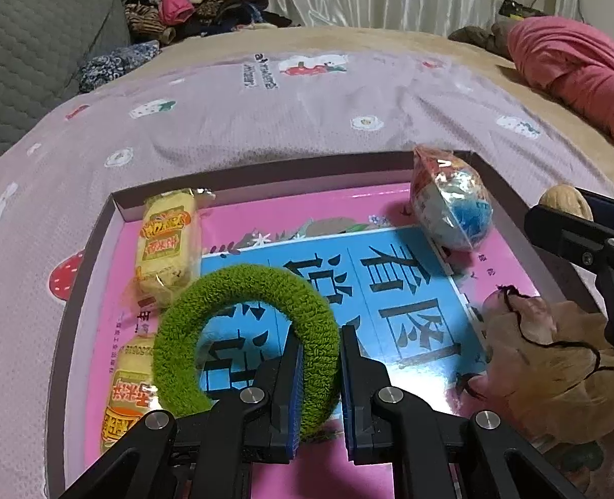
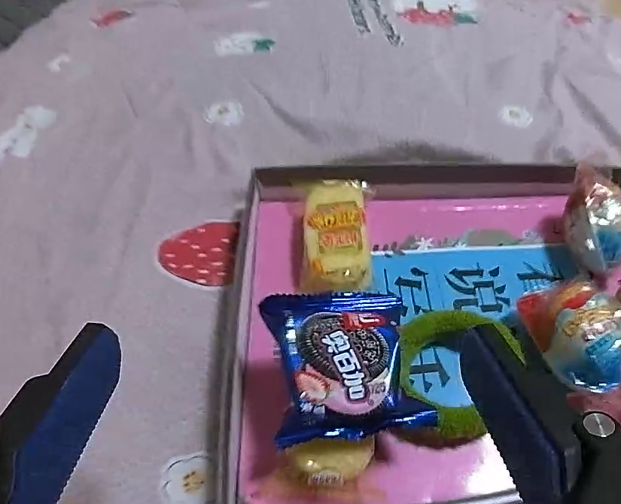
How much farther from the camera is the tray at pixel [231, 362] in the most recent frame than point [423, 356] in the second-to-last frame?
3.4 inches.

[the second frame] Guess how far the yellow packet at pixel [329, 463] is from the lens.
7.7 inches.

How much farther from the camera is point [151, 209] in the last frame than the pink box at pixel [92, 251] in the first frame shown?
6.1 inches.

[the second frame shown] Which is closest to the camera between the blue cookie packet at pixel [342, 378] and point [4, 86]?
The blue cookie packet at pixel [342, 378].

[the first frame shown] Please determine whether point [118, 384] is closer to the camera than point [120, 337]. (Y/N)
Y.

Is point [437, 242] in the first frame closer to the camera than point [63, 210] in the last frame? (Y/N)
Y.

